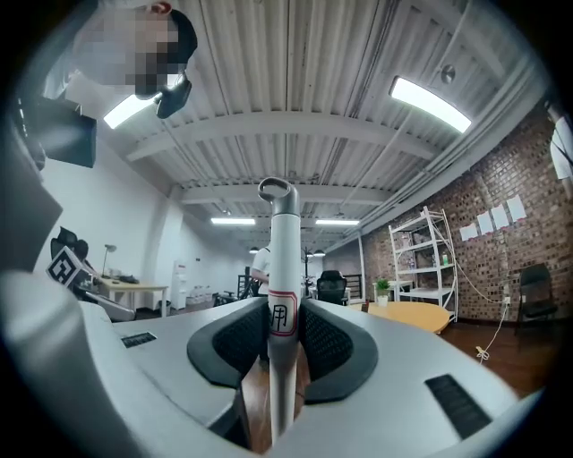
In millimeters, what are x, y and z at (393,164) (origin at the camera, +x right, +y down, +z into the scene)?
(2466, -1466, 2379)

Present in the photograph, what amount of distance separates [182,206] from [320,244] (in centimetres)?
634.7

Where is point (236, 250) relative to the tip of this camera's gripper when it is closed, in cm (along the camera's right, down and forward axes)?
(-264.5, 112.9, 718.6)

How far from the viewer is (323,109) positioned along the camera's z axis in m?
1.54

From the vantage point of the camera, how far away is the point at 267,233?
21.516ft

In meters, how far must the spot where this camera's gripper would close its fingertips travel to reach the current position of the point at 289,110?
2.32

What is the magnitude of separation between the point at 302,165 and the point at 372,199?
2155 mm

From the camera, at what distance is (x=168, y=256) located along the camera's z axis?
2.94m

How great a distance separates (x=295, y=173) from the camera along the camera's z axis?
9.661 feet

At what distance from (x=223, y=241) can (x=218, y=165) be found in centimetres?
460.9

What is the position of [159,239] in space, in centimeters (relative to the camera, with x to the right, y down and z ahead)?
(-312.4, 25.9, 268.0)

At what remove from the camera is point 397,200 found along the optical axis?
2.94 m

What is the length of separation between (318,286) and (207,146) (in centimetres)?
342.7

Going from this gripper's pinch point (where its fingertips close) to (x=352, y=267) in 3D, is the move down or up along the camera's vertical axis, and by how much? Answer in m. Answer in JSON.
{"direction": "down", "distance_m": 1.787}

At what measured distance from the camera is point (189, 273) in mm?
4021

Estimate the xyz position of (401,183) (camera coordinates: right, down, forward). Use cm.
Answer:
(327.9, -126.5, 296.5)

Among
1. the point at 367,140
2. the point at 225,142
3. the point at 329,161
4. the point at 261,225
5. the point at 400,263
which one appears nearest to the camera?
the point at 367,140

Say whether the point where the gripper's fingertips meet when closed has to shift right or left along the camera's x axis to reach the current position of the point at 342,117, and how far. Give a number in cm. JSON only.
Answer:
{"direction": "right", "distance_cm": 87.7}

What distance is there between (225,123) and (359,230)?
590.8 centimetres

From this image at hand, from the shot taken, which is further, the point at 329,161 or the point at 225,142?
the point at 329,161

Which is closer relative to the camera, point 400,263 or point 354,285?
point 400,263

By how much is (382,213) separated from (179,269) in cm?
666.6

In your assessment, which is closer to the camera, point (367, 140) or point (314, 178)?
point (367, 140)

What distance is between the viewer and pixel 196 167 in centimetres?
249.7

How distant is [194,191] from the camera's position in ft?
10.89

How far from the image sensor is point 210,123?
1580 millimetres

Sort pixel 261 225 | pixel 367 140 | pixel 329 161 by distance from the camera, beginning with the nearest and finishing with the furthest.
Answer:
pixel 367 140 < pixel 329 161 < pixel 261 225
